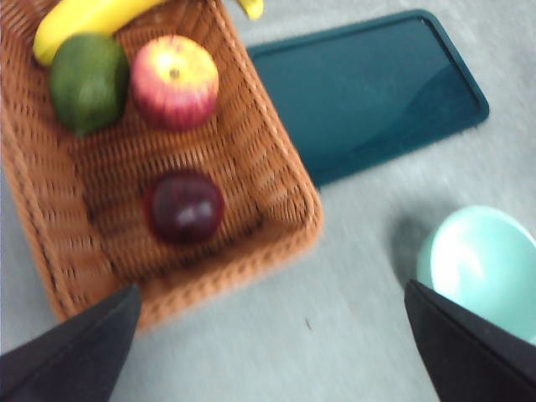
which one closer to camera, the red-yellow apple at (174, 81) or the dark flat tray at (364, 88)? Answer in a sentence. The red-yellow apple is nearer.
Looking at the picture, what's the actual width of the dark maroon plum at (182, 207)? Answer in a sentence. It measures about 5.5 centimeters.
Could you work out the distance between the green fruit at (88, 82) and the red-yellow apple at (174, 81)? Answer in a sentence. They're about 6.4 centimeters apart.
